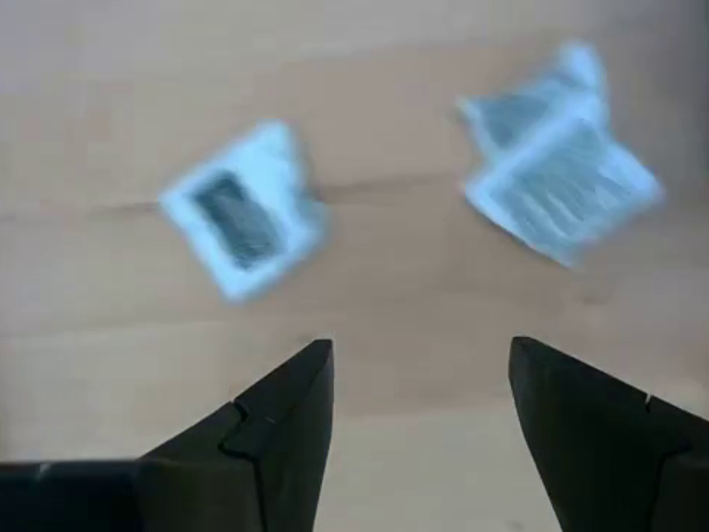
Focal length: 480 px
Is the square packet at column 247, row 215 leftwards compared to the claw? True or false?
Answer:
True
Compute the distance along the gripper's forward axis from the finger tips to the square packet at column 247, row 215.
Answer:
8.0 cm
